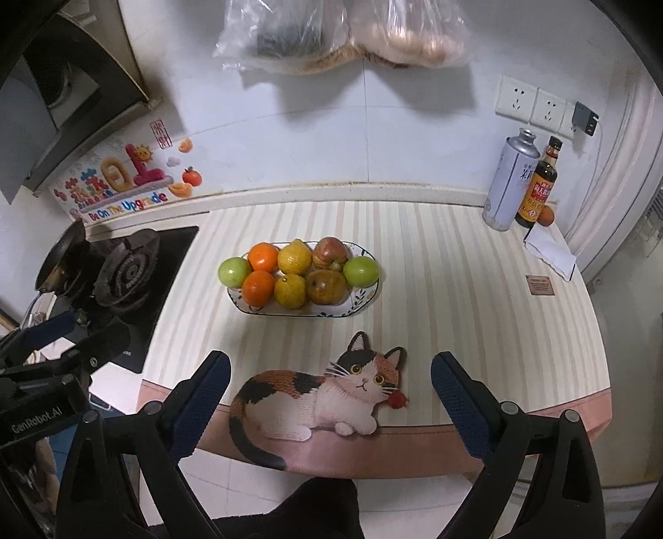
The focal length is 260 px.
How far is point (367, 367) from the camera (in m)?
0.38
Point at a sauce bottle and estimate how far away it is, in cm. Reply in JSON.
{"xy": [538, 186], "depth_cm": 40.4}
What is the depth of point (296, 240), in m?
0.47
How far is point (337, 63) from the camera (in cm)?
30.4
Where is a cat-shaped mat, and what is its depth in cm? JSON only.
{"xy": [323, 393], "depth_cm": 36.9}
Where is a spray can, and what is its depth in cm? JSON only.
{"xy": [507, 182], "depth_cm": 40.7}
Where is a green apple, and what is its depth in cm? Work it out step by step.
Location: (361, 271)
Edge pixels: (345, 278), (378, 265)
Apparent size = √((378 − 345)² + (278 − 265)²) = 35 px
True size ≈ 5.9 cm
Distance from the camera = focal length × true size / apparent size = 260 × 5.9 / 35 = 43.8 cm
